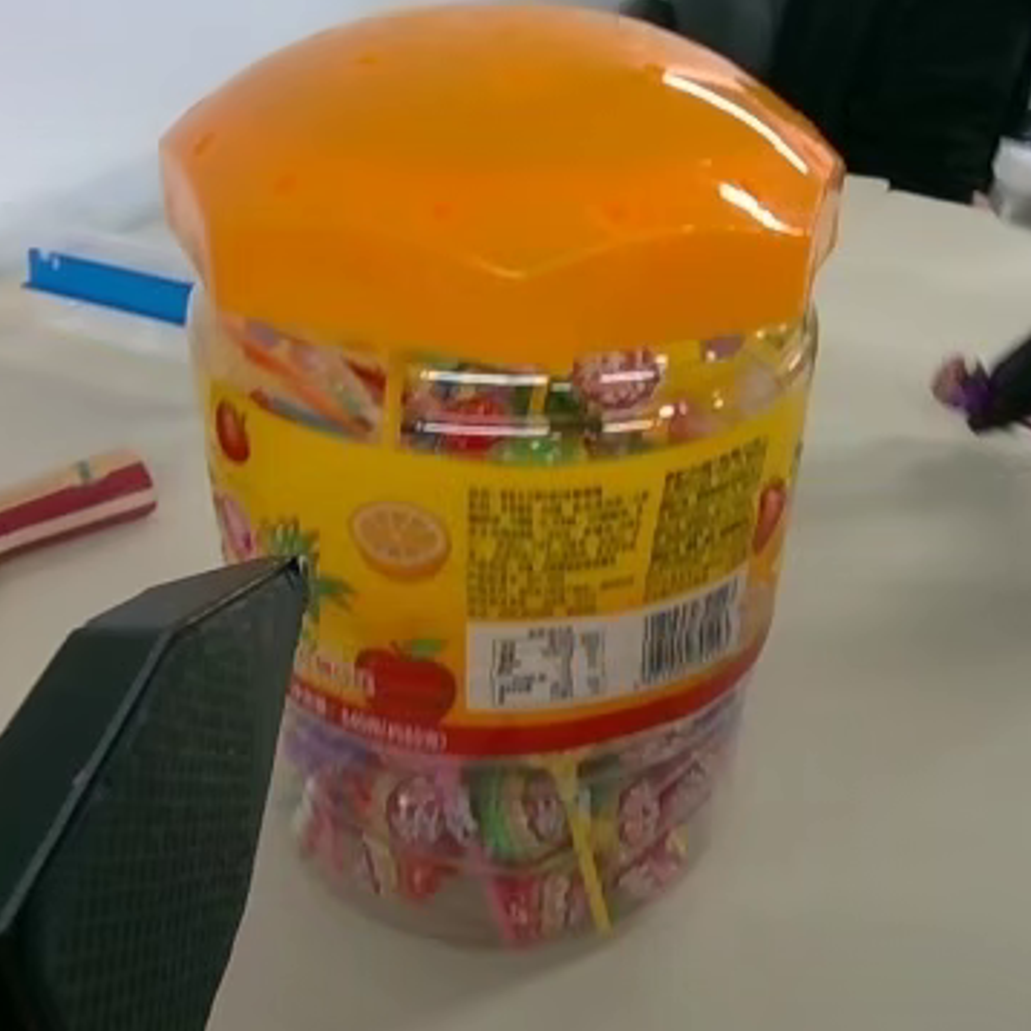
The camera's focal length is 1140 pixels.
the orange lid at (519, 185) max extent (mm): 120
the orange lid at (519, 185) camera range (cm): 18.1
